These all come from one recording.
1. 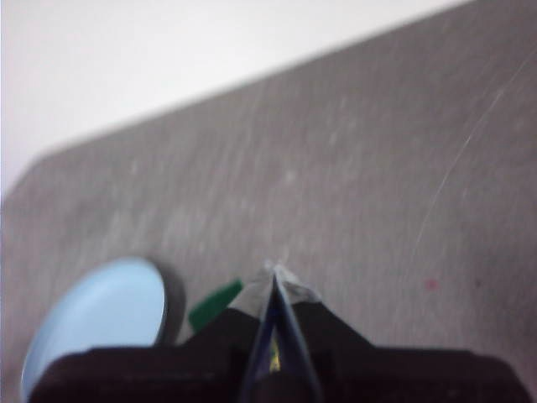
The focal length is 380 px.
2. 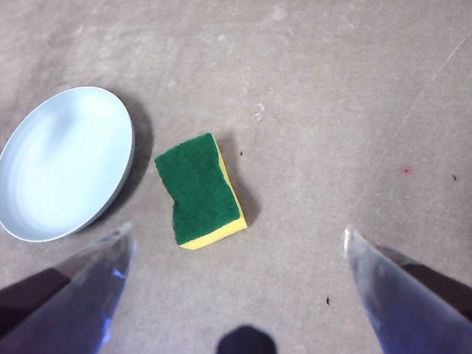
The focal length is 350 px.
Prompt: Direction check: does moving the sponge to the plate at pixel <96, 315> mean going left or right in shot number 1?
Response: left

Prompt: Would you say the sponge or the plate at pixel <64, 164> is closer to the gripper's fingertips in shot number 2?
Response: the sponge

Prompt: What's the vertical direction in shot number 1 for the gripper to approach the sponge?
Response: down

